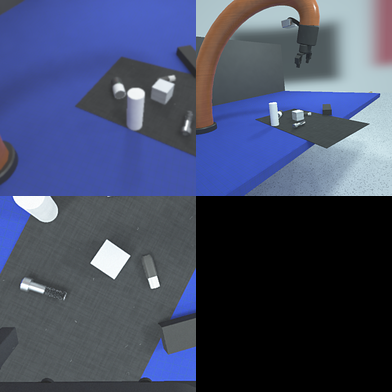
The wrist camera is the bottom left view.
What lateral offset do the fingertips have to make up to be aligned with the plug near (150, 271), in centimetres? 3.2 centimetres right, more or less.
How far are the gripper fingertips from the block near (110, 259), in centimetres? Close to 18.9 centimetres.
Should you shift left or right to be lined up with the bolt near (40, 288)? I'd say left.
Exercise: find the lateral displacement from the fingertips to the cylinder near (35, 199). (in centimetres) About 8.7 centimetres left, I think.
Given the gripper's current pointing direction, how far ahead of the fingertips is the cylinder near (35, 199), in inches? 5.7 inches more.
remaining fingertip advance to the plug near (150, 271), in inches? Estimated 8.3 inches.
